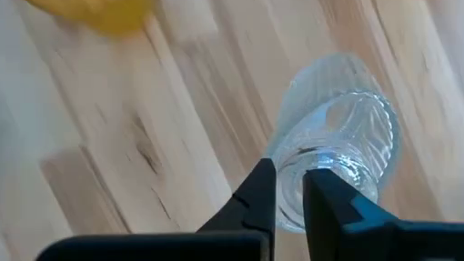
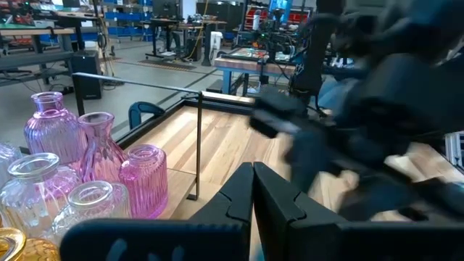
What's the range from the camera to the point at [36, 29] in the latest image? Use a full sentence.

The range from the camera to the point at [36, 29] in the latest image is 284.6 centimetres.

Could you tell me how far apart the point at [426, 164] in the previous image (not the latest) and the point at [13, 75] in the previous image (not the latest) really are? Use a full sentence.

The real-world distance between the point at [426, 164] in the previous image (not the latest) and the point at [13, 75] in the previous image (not the latest) is approximately 35.5 centimetres.

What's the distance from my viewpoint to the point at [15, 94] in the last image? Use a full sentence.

The image puts the point at [15, 94] in the last image at a depth of 311.0 centimetres.

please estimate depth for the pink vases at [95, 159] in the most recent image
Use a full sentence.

The z-distance from the camera to the pink vases at [95, 159] in the most recent image is 27.1 centimetres.

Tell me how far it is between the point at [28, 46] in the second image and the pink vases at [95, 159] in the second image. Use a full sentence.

The actual distance between the point at [28, 46] in the second image and the pink vases at [95, 159] in the second image is close to 437.0 centimetres.

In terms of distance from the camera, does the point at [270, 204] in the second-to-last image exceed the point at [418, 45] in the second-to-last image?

no

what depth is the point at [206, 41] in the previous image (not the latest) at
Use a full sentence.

The depth at the point at [206, 41] in the previous image (not the latest) is 24.5 centimetres.

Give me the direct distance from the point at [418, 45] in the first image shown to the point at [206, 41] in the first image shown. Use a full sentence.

The direct distance between the point at [418, 45] in the first image shown and the point at [206, 41] in the first image shown works out to 18.6 centimetres.

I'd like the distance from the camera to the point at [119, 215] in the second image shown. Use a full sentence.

The depth at the point at [119, 215] in the second image shown is 21.7 centimetres.

